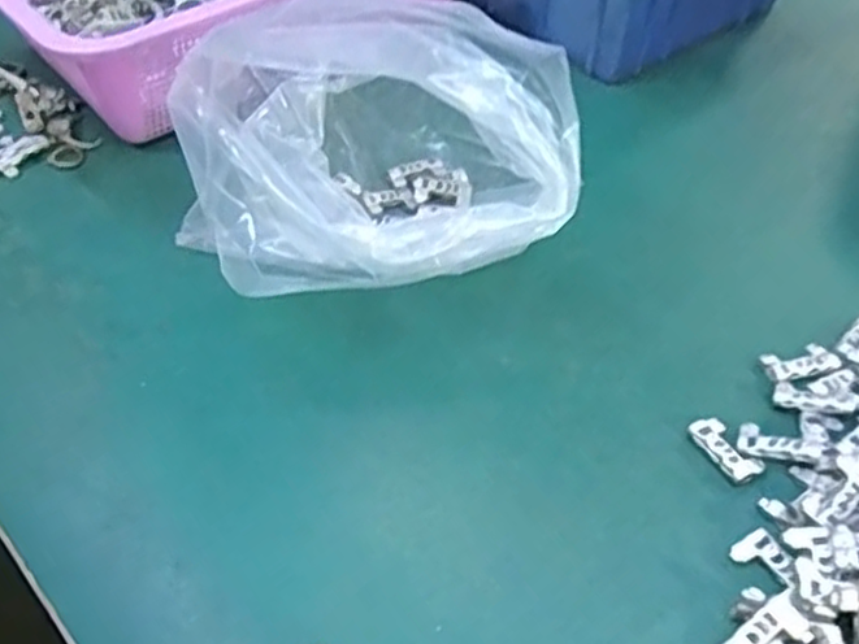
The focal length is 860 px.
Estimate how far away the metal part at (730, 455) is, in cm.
35.0
